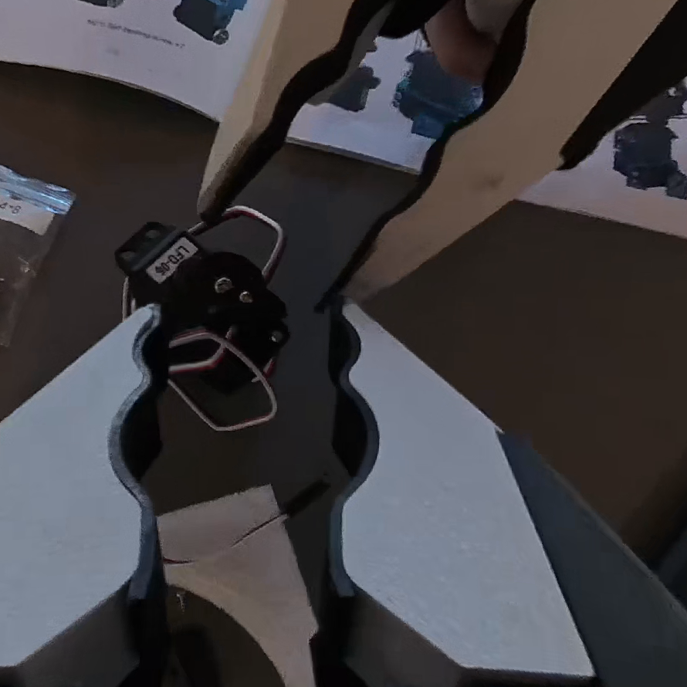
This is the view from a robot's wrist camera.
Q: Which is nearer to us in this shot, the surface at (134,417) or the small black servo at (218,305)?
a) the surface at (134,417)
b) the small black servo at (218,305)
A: a) the surface at (134,417)
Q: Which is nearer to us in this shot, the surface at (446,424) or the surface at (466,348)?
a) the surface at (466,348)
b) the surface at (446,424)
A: b) the surface at (446,424)
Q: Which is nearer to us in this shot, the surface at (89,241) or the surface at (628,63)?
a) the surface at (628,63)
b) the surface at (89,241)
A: a) the surface at (628,63)
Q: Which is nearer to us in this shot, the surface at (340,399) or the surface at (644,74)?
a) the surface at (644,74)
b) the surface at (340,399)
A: b) the surface at (340,399)
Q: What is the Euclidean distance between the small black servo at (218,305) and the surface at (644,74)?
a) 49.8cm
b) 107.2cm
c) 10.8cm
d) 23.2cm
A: c) 10.8cm
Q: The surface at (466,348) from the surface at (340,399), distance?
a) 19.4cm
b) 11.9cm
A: b) 11.9cm
